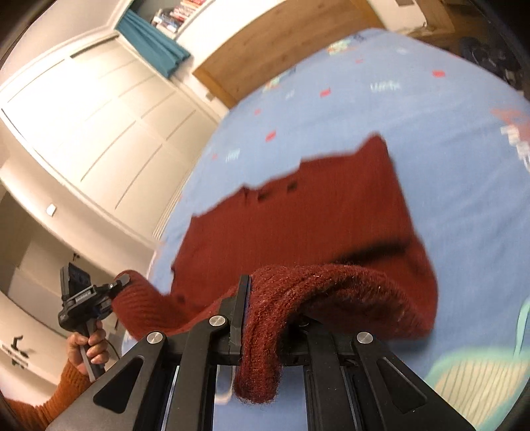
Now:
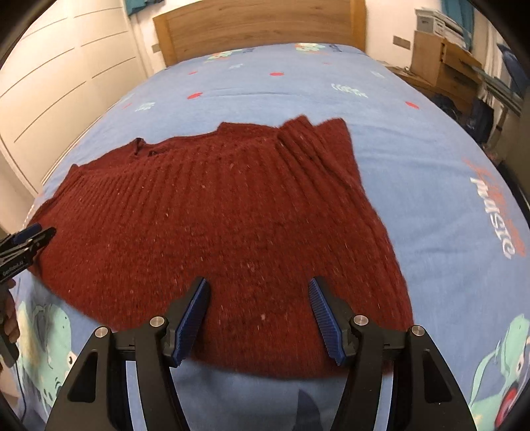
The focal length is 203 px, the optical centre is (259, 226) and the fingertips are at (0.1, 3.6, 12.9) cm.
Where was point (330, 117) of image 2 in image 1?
[371, 133]
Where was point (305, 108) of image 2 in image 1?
[356, 122]
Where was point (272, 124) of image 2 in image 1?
[335, 148]
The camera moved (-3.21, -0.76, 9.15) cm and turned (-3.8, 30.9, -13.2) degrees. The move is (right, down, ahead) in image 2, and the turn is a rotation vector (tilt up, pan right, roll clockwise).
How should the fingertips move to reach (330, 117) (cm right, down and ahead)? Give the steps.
Match in image 1: (371, 133)
Lens distortion: too large to triangulate
Estimated depth: about 24.9 cm
Right of the camera: about 10.2 cm
Down from the camera: about -15.6 cm
Offset = (right, down, depth) - fingertips = (10.2, -15.6, 24.9) - (0.1, 3.6, 12.9) = (10.1, -19.2, 12.0) cm
Would closing now pinch that exact spot? no
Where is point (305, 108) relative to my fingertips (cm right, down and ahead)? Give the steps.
Match in image 1: (356, 122)
Lens distortion: too large to triangulate
Estimated depth: about 27.0 cm
Right of the camera: about 7.2 cm
Down from the camera: about -18.2 cm
Offset = (right, down, depth) - fingertips = (7.2, -18.2, 27.0) - (0.1, 3.6, 12.9) = (7.1, -21.8, 14.1) cm
Would closing now pinch that exact spot? no
